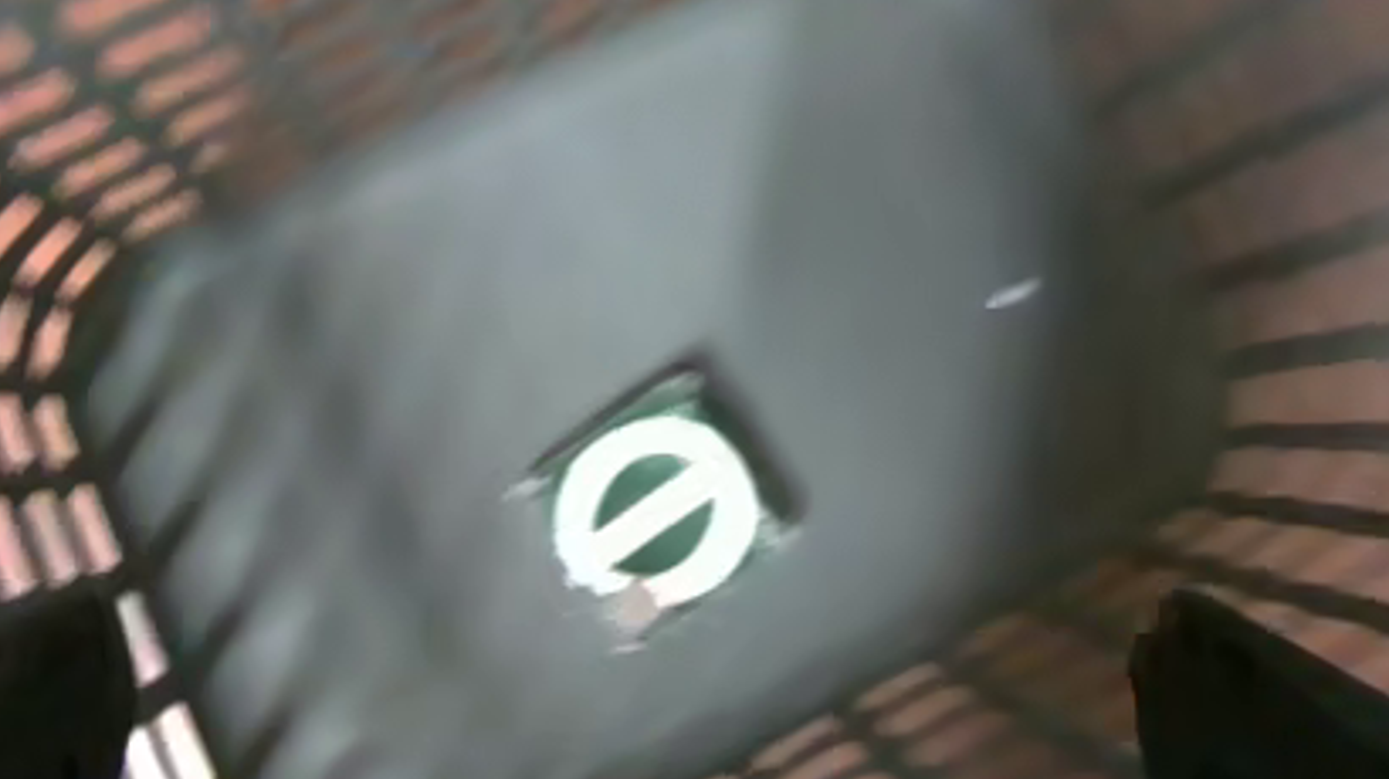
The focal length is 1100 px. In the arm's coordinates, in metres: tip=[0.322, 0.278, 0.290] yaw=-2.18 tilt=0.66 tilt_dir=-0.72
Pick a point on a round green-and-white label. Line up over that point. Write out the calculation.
Round green-and-white label: at (652, 502)
Where the gripper would land: (545, 537)
Offset right in the image ≈ 0.032 m
Offset up in the image ≈ 0.012 m
Image right, in the arm's axes = (cos(yaw), sin(yaw)) = (cos(-2.18), sin(-2.18)) = (-0.572, -0.820)
Image up, in the arm's axes = (-sin(yaw), cos(yaw)) = (0.820, -0.572)
Move = offset right · image right + offset up · image up = 0.032 · (-0.572, -0.820) + 0.012 · (0.820, -0.572) = (-0.008, -0.033) m
New position = tip + move = (0.322, 0.278) + (-0.008, -0.033) = (0.314, 0.245) m
Distance to move = √((-0.008)² + (-0.033)²) = 0.034 m
Lined up to begin with (within 0.02 m)? 0.034 ≥ 0.02, so no
